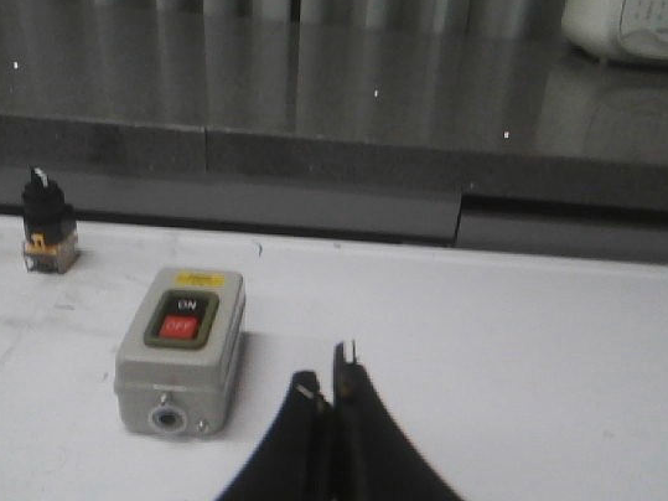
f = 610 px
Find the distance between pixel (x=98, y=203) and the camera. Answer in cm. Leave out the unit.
54.6

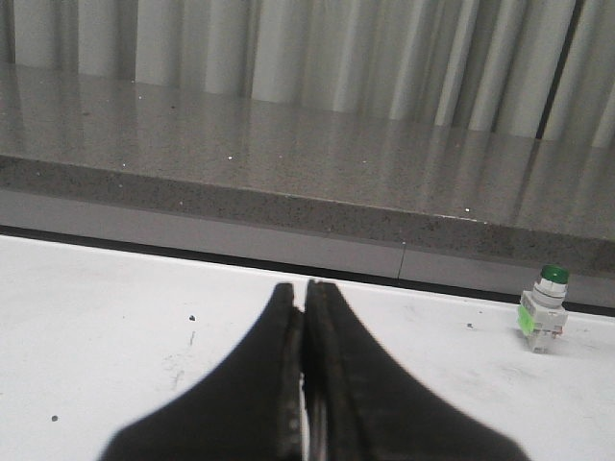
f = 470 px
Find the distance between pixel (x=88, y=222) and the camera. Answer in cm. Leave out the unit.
54.5

